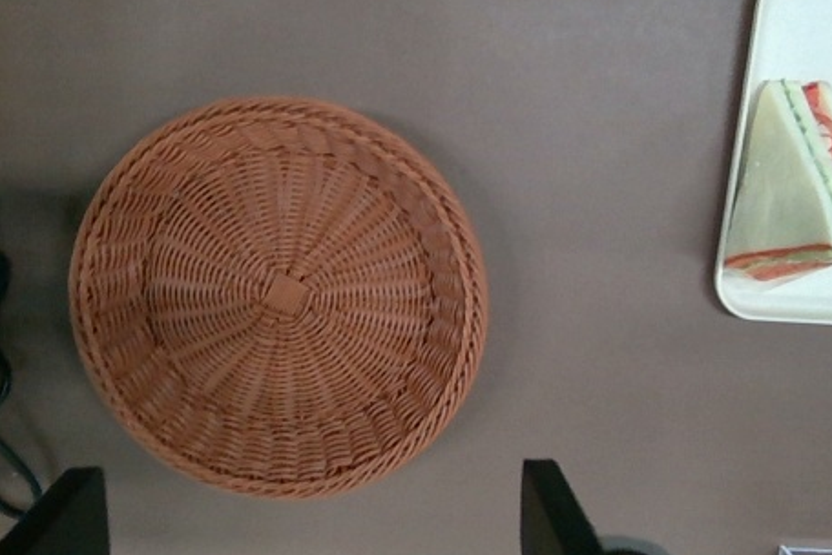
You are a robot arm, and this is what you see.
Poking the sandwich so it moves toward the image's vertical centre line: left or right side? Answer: Right.
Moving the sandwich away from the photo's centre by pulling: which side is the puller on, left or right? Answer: Right.
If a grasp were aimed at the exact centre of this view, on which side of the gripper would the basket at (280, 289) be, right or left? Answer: Left.
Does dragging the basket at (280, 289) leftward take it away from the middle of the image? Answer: Yes.
